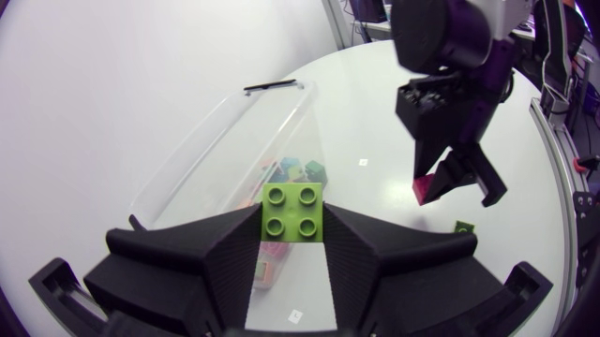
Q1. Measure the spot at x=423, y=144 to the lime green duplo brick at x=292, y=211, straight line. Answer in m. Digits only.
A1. 0.182

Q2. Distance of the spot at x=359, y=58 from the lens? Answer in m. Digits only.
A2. 0.734

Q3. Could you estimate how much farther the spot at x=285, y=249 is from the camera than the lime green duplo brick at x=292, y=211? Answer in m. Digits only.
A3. 0.184

